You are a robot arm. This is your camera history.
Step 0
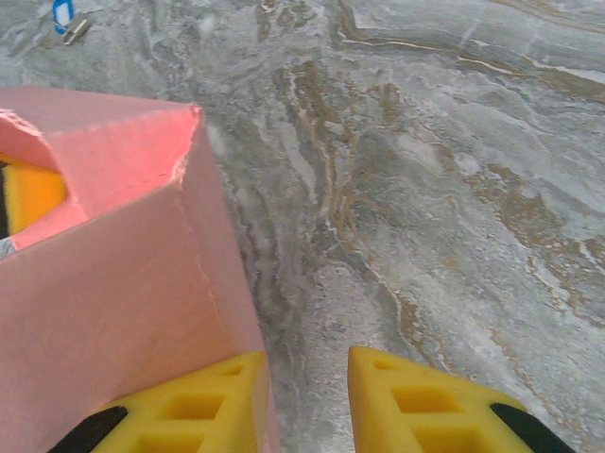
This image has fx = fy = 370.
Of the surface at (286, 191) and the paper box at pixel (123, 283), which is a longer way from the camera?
the surface at (286, 191)
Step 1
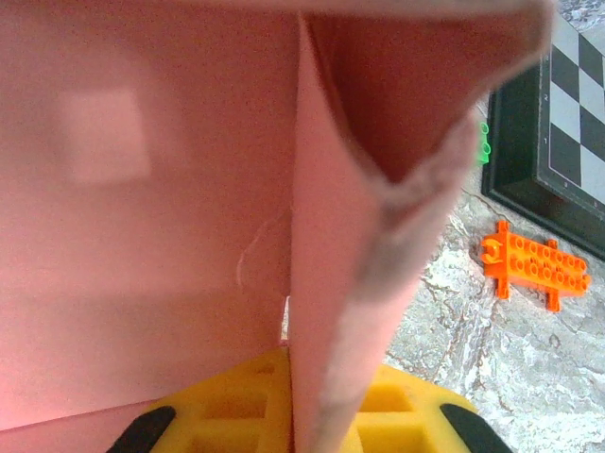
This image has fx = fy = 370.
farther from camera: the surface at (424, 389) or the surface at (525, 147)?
the surface at (525, 147)
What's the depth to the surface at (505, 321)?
roughly 277 mm
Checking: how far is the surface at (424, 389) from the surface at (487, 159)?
roughly 263 mm
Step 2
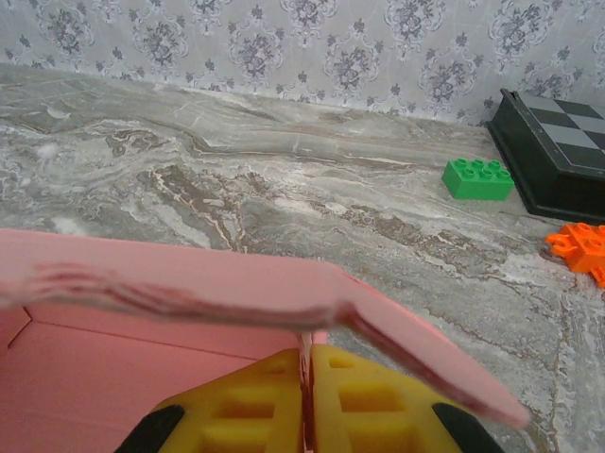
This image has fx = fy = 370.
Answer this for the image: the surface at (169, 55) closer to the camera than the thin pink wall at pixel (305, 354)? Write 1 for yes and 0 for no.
0
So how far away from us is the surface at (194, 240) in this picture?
roughly 248 mm
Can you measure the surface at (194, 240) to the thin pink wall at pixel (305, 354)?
roughly 180 mm
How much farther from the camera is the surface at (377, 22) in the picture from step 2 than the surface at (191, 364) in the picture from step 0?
328 mm
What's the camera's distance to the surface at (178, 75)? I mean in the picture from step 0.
roughly 319 mm
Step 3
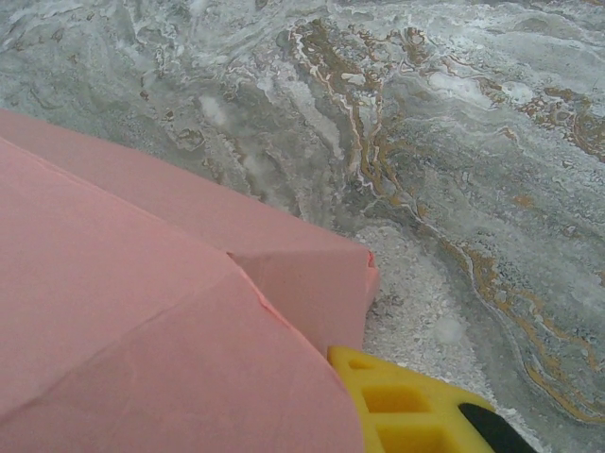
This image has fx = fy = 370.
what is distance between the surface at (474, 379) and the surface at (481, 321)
roughly 25 mm
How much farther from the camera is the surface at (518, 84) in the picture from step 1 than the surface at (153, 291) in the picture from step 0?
223 mm
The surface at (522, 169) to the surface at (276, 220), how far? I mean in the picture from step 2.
roughly 239 mm
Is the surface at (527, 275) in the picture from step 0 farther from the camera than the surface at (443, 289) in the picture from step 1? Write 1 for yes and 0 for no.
0
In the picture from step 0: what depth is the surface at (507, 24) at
roughly 250 mm
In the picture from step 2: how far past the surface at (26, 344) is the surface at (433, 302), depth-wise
roughly 83 mm
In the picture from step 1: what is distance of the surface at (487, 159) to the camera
roughly 287 mm
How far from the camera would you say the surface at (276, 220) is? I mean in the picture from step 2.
roughly 272 mm
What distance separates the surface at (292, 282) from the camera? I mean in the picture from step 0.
roughly 253 mm
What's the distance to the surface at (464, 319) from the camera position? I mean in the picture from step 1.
roughly 258 mm
